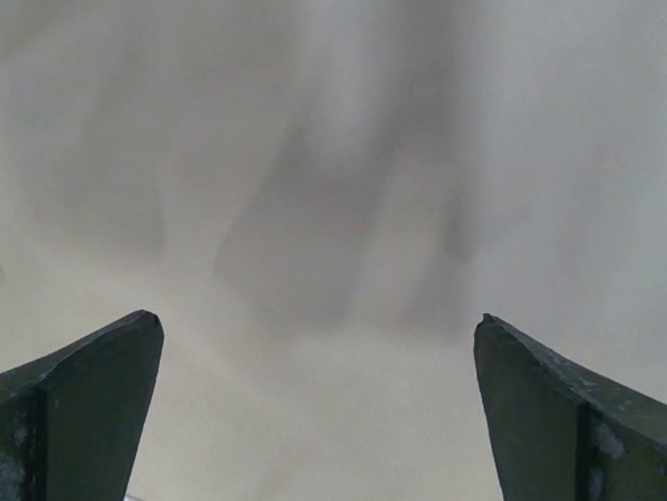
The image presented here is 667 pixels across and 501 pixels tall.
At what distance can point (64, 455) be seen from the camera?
9.8cm

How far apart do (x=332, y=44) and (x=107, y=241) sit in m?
0.089

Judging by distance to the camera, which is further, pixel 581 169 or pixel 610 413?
pixel 581 169

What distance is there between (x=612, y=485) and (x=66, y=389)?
0.287 feet

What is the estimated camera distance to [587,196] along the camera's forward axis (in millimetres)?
158

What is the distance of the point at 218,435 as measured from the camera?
200mm

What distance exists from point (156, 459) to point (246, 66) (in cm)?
14.2

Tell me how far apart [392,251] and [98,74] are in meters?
0.095

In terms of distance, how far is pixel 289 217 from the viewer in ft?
0.547

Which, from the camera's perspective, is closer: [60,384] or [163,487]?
[60,384]

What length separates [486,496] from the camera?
0.202 meters

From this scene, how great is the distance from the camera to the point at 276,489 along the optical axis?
0.680 feet

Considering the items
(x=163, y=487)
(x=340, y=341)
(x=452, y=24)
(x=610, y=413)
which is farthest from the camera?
(x=163, y=487)

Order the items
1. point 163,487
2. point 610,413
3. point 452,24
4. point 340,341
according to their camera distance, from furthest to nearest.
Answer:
point 163,487 → point 340,341 → point 452,24 → point 610,413

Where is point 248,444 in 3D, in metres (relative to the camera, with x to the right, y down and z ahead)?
(-0.030, 0.068, 0.200)

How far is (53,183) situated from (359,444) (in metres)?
0.130

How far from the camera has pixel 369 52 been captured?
0.148m

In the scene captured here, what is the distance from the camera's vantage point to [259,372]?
0.617ft

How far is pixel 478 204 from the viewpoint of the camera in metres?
0.161

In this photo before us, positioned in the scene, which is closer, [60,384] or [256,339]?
[60,384]

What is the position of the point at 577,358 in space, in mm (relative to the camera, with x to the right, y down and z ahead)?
(77, 34, 178)

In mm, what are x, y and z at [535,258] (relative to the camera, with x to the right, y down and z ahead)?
(59, 2, 166)

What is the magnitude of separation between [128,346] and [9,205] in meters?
0.075
